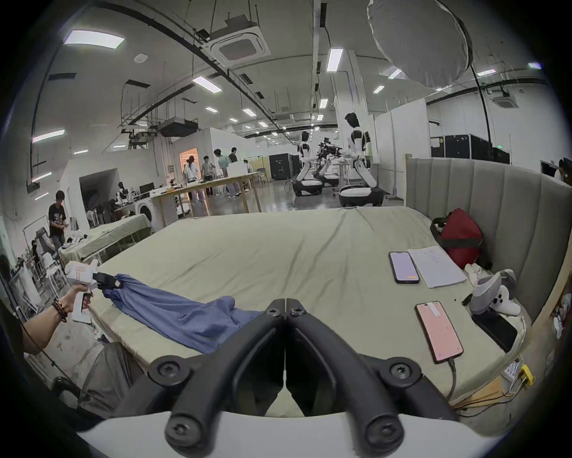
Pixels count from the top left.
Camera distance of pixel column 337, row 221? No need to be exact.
Roughly 90 cm
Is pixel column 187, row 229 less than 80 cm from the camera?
Nope
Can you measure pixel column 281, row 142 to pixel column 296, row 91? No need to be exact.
Roughly 297 cm
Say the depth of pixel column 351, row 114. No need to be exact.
Roughly 207 cm
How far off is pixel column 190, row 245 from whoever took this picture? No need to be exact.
Roughly 82 cm
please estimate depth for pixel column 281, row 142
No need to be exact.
Roughly 754 cm
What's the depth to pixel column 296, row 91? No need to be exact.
Roughly 671 cm
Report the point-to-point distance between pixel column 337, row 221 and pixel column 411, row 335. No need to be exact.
Roughly 71 cm
